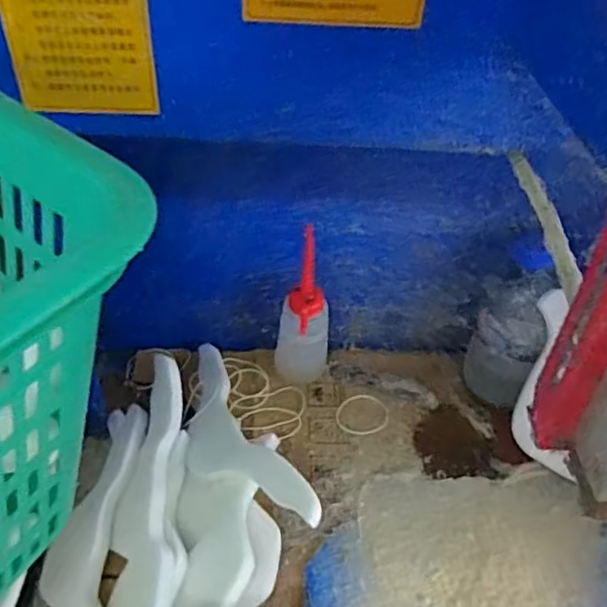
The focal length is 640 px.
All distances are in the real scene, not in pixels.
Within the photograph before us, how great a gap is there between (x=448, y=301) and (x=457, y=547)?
240 mm

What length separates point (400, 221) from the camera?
1.894 ft

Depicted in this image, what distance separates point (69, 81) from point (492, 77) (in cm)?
25.0

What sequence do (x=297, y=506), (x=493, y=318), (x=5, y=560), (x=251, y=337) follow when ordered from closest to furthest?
1. (x=5, y=560)
2. (x=297, y=506)
3. (x=493, y=318)
4. (x=251, y=337)

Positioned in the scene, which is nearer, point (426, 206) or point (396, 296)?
point (426, 206)

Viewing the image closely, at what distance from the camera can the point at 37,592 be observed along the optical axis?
0.488 metres

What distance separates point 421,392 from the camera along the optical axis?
631 mm

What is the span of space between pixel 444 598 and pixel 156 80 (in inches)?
16.57

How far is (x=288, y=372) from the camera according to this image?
2.132 ft

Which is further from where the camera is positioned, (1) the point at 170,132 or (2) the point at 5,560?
(1) the point at 170,132

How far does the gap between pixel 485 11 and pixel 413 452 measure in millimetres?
383

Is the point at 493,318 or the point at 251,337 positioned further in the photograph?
the point at 251,337

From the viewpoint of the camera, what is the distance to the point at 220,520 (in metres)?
0.490

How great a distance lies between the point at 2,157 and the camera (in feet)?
0.965

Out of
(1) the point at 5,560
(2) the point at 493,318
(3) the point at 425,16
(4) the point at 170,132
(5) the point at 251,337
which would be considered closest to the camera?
(1) the point at 5,560

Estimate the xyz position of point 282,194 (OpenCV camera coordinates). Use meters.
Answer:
(-0.019, -0.095, 0.560)

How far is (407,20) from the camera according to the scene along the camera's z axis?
0.362 m

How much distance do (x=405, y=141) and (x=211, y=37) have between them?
0.442ft

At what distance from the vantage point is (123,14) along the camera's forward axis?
1.160 ft

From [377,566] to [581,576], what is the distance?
6.40 inches

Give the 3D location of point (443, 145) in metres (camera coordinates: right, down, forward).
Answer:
(0.090, -0.102, 0.410)

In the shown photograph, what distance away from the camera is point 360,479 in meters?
0.567

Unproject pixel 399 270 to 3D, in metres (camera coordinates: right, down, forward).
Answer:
(0.093, -0.031, 0.616)
